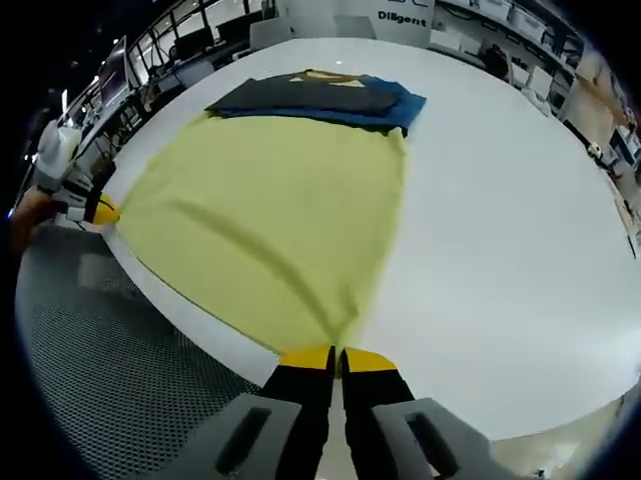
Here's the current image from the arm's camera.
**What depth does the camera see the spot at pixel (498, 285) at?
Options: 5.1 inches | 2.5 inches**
5.1 inches

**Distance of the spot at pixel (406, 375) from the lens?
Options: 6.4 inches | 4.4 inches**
4.4 inches

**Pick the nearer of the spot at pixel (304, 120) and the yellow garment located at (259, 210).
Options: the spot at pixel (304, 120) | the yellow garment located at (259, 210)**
the yellow garment located at (259, 210)

